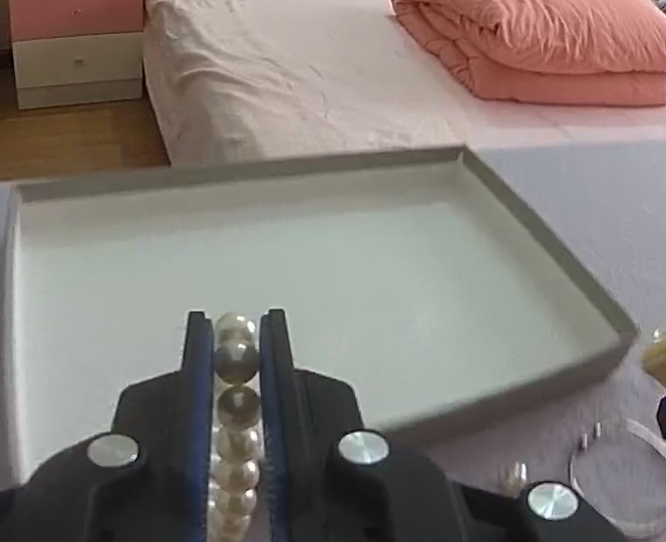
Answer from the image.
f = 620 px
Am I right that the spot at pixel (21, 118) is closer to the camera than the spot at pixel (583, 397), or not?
No.
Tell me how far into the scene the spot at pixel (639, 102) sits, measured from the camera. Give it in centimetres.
145.6 centimetres.
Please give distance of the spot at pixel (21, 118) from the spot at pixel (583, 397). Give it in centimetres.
189.8 centimetres.
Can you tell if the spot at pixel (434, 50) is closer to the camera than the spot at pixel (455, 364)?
No.
